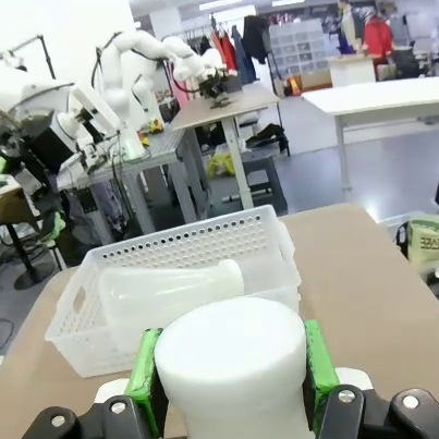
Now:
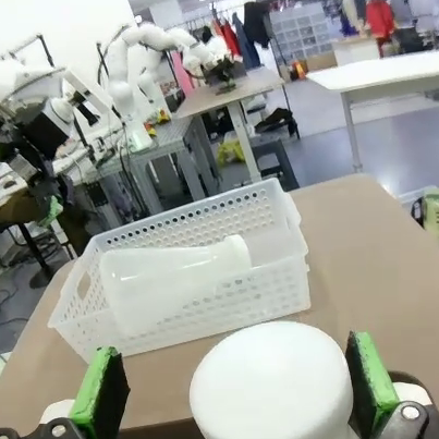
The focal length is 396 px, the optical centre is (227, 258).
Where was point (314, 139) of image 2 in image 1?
[304, 157]
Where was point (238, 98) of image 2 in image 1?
[232, 114]
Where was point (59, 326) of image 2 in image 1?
[56, 339]
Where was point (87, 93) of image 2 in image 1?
[94, 110]
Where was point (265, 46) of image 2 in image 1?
[262, 61]
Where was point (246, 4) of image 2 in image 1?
[246, 18]
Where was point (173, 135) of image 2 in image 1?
[166, 146]
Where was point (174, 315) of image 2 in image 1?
hidden
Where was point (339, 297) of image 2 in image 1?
[327, 326]
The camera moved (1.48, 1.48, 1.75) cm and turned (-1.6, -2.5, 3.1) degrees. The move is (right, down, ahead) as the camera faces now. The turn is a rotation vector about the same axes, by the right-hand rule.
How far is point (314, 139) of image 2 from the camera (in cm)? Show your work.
Same point in image 1: (304, 157)
Lens distortion: too large to triangulate
Estimated depth ≈ 374.5 cm
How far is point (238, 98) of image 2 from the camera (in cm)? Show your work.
Same point in image 1: (232, 114)
Lens distortion: too large to triangulate
Estimated depth ≈ 189.4 cm
